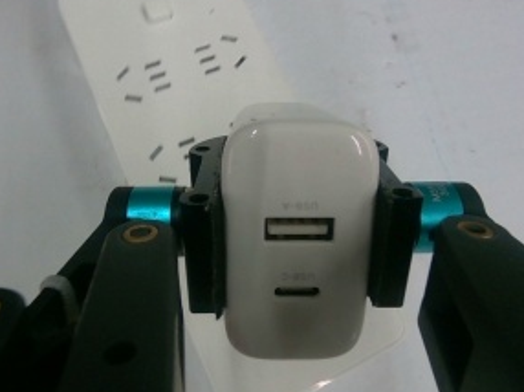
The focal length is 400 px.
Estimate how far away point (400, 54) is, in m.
0.24
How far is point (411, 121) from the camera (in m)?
0.23
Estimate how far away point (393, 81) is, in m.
0.24
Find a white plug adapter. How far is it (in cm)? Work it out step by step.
Pixel: (299, 176)
Endpoints: (226, 231), (371, 231)
Apparent size = 371 - 226 = 145 px
Real size: about 3.2 cm
Distance = focal length * real size / apparent size = 400 * 3.2 / 145 = 8.8 cm
